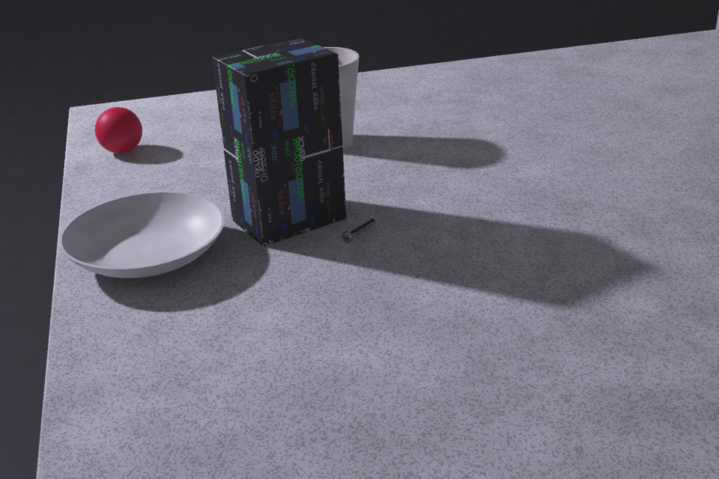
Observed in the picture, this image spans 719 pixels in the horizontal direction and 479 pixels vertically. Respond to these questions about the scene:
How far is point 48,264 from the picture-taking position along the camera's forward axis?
2.285 meters

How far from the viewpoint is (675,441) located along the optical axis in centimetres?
60.0

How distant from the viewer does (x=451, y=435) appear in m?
0.614

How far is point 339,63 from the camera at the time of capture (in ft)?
3.512

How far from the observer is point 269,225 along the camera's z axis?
855 millimetres

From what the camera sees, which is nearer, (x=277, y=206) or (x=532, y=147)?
(x=277, y=206)

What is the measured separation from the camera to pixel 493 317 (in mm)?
739

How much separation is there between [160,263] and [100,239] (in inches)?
4.91

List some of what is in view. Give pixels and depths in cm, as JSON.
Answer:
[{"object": "ball", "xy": [118, 130], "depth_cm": 104.7}, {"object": "box", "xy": [281, 138], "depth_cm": 82.3}]

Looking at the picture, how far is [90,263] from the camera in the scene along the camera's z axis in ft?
2.711

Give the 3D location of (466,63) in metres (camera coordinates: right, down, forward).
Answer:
(0.164, -0.270, 1.339)

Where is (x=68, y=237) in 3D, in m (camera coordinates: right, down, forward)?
(-0.280, -0.002, 0.839)

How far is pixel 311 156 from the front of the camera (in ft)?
2.790

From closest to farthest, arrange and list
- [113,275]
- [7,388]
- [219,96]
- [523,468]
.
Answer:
[523,468] < [113,275] < [219,96] < [7,388]

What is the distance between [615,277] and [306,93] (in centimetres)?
33.1

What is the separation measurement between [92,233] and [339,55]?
38.2 centimetres

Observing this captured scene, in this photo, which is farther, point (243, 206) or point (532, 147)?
point (532, 147)

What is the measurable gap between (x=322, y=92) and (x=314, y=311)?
0.704 feet
